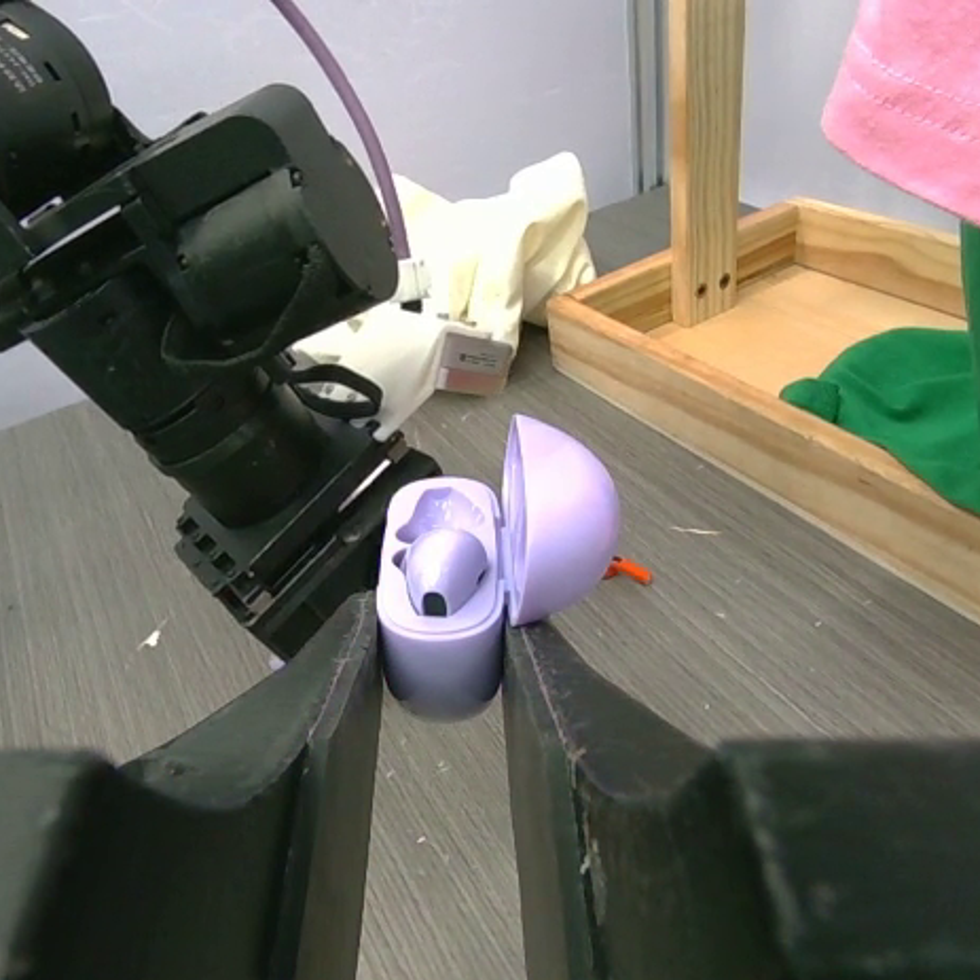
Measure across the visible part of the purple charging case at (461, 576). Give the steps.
Actual span ≈ 4.6 cm
Edges: (383, 662), (582, 445)
Span in pixels = sqrt((582 - 383)^2 + (662 - 445)^2) = 294 px
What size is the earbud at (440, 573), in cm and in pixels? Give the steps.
Actual span ≈ 1.3 cm
Edges: (405, 573), (485, 573)
Span in pixels = 485 - 405 = 80 px
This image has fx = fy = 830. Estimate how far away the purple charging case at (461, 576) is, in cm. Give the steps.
Distance from the camera = focal length * actual span / span in pixels = 830 * 4.6 / 294 = 13.0 cm
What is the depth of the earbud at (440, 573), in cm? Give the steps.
Distance from the camera = focal length * actual span / span in pixels = 830 * 1.3 / 80 = 13.5 cm
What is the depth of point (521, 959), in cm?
28.4
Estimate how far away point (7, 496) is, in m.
0.578
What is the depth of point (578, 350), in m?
0.546
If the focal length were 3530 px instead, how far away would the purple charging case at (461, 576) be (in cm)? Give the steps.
Distance from the camera = focal length * actual span / span in pixels = 3530 * 4.6 / 294 = 55.2 cm
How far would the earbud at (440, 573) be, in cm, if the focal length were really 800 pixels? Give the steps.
Distance from the camera = focal length * actual span / span in pixels = 800 * 1.3 / 80 = 13.0 cm
